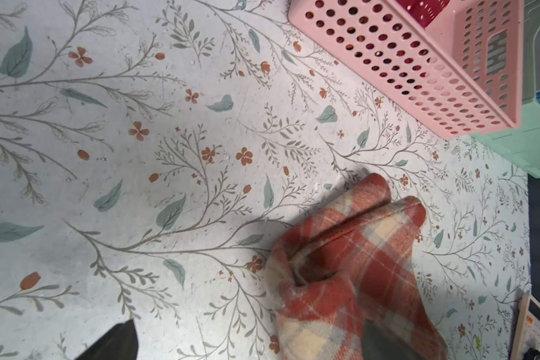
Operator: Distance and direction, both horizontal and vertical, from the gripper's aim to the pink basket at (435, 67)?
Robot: 0.210 m right and 0.089 m up, then it's aligned.
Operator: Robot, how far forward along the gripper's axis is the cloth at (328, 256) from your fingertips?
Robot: Estimated 0.128 m.
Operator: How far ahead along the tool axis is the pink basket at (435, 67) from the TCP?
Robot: About 0.235 m, forward only.
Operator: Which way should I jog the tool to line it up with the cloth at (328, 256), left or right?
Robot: Right, that's it.
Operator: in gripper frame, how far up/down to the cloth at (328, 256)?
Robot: The TCP, moving up or down in the end effector's frame to center on the cloth at (328, 256), needs to go 0.069 m down.
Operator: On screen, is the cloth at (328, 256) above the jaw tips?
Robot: Yes.
